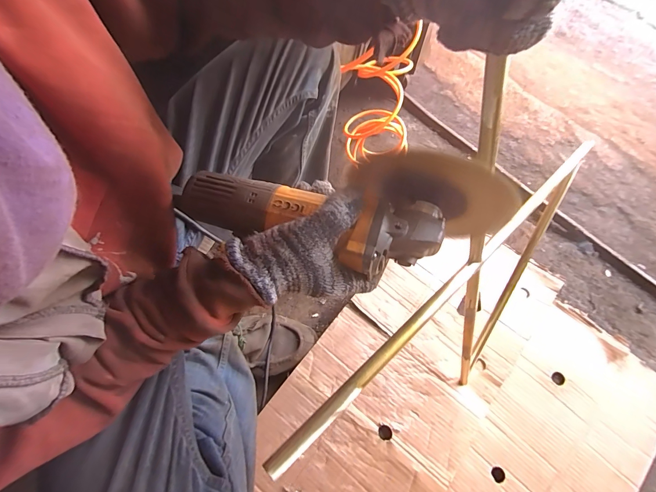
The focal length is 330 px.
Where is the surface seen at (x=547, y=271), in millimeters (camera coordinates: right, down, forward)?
(473, 56, 709)

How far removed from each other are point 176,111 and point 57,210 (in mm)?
402

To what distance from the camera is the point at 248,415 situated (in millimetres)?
463

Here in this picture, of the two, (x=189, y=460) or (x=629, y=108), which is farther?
(x=629, y=108)

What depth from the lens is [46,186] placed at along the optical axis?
120 millimetres

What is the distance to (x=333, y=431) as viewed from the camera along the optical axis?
23.54 inches

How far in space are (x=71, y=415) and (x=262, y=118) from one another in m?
0.379

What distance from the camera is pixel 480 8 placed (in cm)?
20.8

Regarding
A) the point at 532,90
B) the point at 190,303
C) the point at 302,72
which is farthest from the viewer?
the point at 532,90

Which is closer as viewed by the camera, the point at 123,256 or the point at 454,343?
the point at 123,256

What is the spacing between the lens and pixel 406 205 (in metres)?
0.311

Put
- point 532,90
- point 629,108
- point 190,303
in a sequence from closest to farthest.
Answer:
point 190,303
point 532,90
point 629,108

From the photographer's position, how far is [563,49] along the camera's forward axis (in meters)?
1.274

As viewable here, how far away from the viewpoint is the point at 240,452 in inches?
15.09

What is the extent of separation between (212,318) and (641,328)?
0.887m

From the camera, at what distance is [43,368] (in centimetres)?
20.2

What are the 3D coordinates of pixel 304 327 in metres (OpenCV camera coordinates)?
(-0.048, 0.166, 0.669)

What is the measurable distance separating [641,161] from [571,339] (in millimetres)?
625

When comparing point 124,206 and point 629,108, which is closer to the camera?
point 124,206

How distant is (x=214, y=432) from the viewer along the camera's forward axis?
1.185 ft

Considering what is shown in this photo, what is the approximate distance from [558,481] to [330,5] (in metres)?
0.789

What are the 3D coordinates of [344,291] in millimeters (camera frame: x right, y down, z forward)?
(16, 44, 314)

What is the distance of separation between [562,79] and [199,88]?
1.199 m
